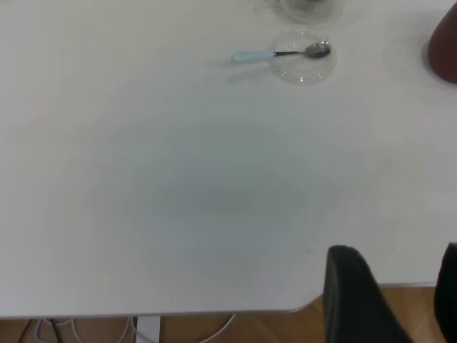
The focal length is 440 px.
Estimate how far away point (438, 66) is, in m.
0.573
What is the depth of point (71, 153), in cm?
51.9
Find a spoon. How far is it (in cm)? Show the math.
Location: (318, 50)
Edges: (232, 61), (331, 48)
Apparent size = sqrt((331 - 232)^2 + (61 - 48)^2) = 100 px
Actual size ≈ 13.4 cm
Distance from the camera = focal length * actual size / apparent size = 440 * 13.4 / 100 = 59.0 cm
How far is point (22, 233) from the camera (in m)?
0.479
